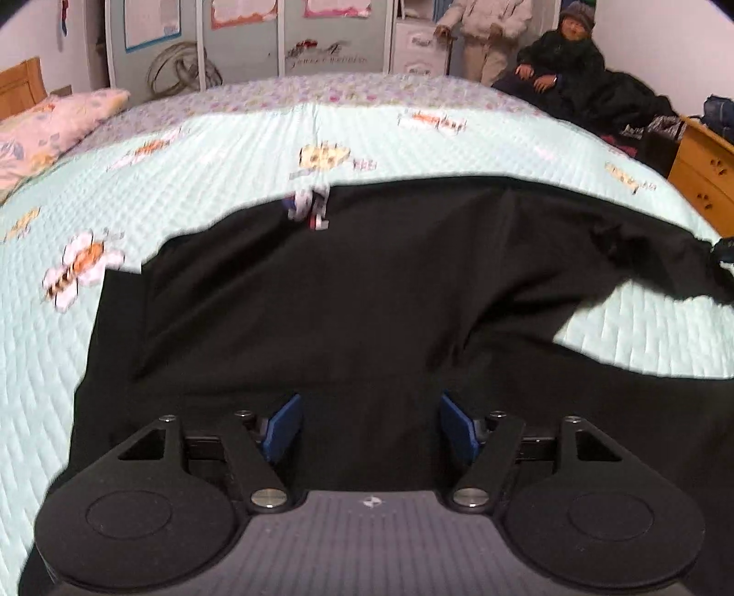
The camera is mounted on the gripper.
Does the black garment near <358, 284> sit beyond the 0.1 meters mark from the camera? Return JSON. Answer: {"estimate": true}
What's the range from the camera to pixel <297, 315>, in m? Return JSON. Answer: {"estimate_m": 0.216}
Given the small white tag near <303, 204> and the pale green quilted bed near <229, 151>, return the one farther from the camera. Return JSON. Answer: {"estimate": "pale green quilted bed"}
I want to know how far pixel <598, 337> is from the camera. (Unit: m) Return JSON. Answer: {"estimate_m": 0.230}
Say which is more distant from the camera: pixel <412, 450> or pixel <255, 354>. Return JSON. Answer: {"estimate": "pixel <255, 354>"}
